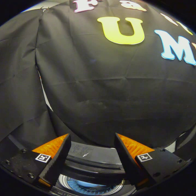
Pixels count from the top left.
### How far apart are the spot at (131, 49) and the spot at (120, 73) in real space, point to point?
19.2cm

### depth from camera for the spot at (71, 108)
62.2cm

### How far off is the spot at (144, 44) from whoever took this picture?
39.4cm

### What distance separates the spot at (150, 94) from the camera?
51.7cm

